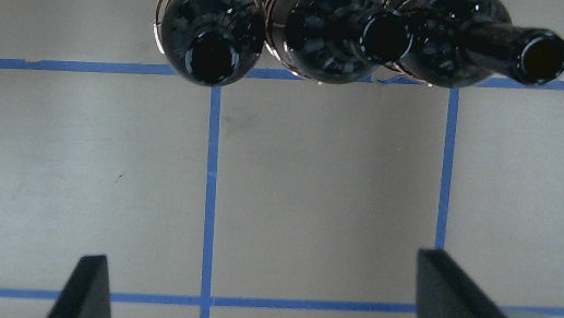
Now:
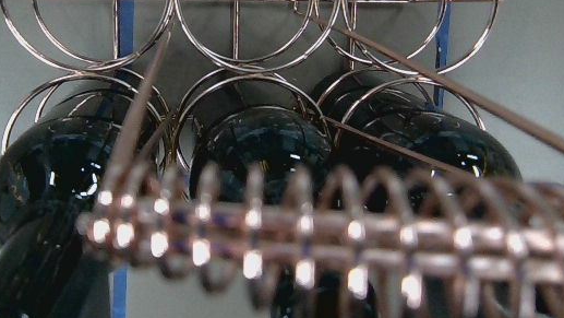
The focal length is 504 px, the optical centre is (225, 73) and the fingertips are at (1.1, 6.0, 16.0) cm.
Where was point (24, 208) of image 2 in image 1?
[192, 30]
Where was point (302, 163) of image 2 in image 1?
[364, 8]
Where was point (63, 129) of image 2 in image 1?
out of view
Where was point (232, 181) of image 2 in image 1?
[314, 22]
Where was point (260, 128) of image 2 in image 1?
out of view
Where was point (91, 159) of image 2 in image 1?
[225, 3]
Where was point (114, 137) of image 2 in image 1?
out of view
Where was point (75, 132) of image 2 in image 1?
out of view
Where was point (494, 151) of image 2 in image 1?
[498, 6]
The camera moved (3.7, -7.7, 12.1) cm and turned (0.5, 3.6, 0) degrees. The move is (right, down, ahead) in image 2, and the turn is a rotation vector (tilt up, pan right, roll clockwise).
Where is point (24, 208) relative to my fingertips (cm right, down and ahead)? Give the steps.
In image 1: (192, 30)
Lens distortion: small
With the camera's turn undone = (192, 30) rotated by (-0.5, -3.6, 0) degrees = (160, 34)
Disparity in y = 34 - 208 = -174 px
Pixels from centre = 34 - 73 = -39 px
Depth = (focal length * move down - pixels from centre * move ahead) / disparity = (504 * (-7.7) - (-39) * 12.1) / (-174) = (-3880.8 - (-471.9)) / (-174) = -3408.9 / (-174) = 19.6 cm
Right of the camera = (x - centre x) * depth / focal length = (24 - 225) * 19.6 / 504 = -7.8 cm
Down from the camera = (y - centre y) * depth / focal length = (208 - 73) * 19.6 / 504 = 5.2 cm
From the fingertips = (right, down, depth) - fingertips = (-7.8, 5.2, 19.6) - (1.1, 6.0, 16.0) = (-8.9, -0.8, 3.6) cm
Between the fingers? no
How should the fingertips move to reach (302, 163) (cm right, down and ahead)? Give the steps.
In image 1: (364, 8)
Lens distortion: small
With the camera's turn undone = (364, 8) rotated by (-0.5, -3.6, 0) degrees = (330, 13)
Disparity in y = 13 - 163 = -150 px
Pixels from centre = 13 - 73 = -60 px
Depth = (focal length * move down - pixels from centre * move ahead) / disparity = (504 * (-7.7) - (-60) * 12.1) / (-150) = (-3880.8 - (-726)) / (-150) = -3154.8 / (-150) = 21.0 cm
Right of the camera = (x - centre x) * depth / focal length = (302 - 225) * 21.0 / 504 = 3.2 cm
Down from the camera = (y - centre y) * depth / focal length = (163 - 73) * 21.0 / 504 = 3.8 cm
From the fingertips = (right, down, depth) - fingertips = (3.2, 3.8, 21.0) - (1.1, 6.0, 16.0) = (2.1, -2.2, 5.0) cm
Between the fingers? no
